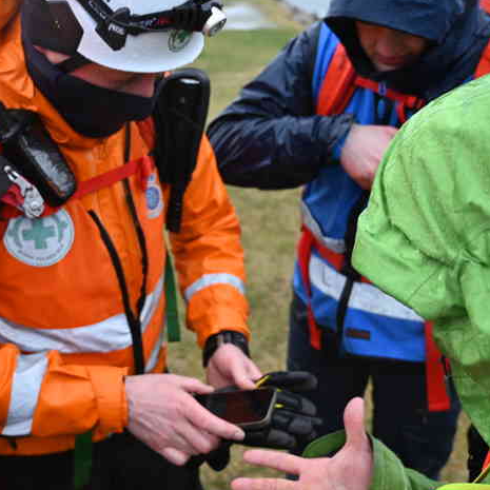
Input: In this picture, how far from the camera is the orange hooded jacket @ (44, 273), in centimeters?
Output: About 109.9 cm from the camera.
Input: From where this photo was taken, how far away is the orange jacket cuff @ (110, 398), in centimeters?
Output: I'd say 110.1 cm.
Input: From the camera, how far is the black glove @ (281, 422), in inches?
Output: Depth: 43.5 in.
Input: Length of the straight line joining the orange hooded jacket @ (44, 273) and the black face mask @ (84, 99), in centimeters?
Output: Straight line: 24.0 cm.
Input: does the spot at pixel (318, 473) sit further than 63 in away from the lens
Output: no
